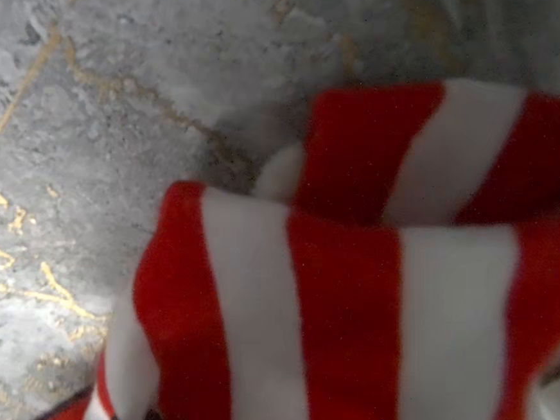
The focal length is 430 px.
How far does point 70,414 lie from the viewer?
114 mm

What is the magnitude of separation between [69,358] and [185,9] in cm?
9.1

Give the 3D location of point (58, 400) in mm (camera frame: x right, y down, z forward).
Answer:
(-64, 53, 116)

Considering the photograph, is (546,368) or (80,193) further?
(546,368)

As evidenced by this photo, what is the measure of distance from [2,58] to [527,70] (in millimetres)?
111

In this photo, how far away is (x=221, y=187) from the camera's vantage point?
10.3 centimetres

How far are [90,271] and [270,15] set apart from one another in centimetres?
7.0

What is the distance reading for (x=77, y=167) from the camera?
9.3cm

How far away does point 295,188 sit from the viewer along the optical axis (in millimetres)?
98

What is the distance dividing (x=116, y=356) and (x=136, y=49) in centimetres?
6.2

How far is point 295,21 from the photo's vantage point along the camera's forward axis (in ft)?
0.306

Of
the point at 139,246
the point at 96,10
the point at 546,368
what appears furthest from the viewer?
the point at 546,368

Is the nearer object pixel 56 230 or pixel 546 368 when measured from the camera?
pixel 56 230

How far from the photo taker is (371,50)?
99 millimetres

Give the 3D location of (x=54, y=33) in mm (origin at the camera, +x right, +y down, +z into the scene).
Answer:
(-47, -35, 82)

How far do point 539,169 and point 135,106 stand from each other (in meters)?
0.080

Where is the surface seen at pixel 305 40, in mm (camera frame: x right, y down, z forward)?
(4, -33, 95)

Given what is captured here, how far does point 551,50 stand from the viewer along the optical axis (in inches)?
4.24

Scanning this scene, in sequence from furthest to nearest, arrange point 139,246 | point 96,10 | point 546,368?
point 546,368
point 139,246
point 96,10

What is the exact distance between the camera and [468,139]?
10.0 cm

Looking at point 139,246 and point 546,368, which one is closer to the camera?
point 139,246

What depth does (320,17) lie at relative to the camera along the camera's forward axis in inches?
3.71

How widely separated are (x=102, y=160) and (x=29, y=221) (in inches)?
0.96
